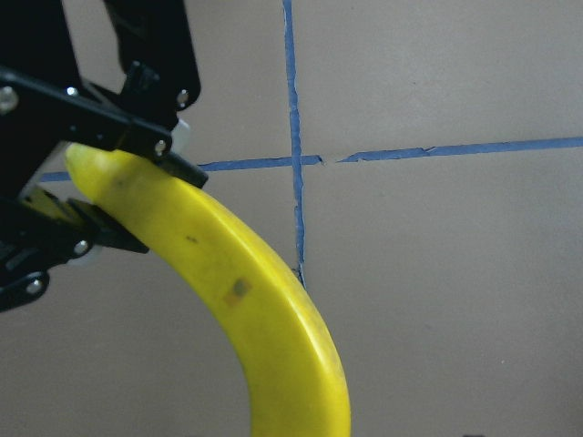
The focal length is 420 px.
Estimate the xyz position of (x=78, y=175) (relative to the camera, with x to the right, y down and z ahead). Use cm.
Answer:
(-8.2, -1.6, 16.2)

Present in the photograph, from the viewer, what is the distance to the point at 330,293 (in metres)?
0.375

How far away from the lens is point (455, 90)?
1.416ft

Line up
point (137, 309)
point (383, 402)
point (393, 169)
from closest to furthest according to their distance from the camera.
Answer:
point (383, 402)
point (137, 309)
point (393, 169)

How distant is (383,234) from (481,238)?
0.087 meters

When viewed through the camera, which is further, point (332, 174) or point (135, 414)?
point (332, 174)

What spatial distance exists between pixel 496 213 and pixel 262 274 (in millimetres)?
321

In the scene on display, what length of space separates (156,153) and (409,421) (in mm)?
308

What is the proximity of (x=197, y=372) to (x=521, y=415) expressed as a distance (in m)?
0.267

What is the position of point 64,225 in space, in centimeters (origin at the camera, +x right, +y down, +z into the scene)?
(-6.7, 0.2, 12.4)

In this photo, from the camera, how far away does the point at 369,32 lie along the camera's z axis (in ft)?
1.513

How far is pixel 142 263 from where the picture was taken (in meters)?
0.395

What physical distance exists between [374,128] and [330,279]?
160 mm

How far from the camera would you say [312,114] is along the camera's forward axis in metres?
0.434

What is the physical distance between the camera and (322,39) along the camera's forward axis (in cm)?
46.2

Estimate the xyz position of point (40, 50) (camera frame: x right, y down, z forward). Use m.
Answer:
(-0.061, -0.040, 0.101)

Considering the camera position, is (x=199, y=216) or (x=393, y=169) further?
(x=393, y=169)

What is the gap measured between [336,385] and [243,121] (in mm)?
348

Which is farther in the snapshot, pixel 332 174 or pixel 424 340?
pixel 332 174

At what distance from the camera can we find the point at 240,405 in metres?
0.351

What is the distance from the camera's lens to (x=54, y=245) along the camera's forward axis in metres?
0.125

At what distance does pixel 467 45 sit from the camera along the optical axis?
0.448 m

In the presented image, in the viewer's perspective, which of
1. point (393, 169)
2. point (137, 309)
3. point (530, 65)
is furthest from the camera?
point (530, 65)
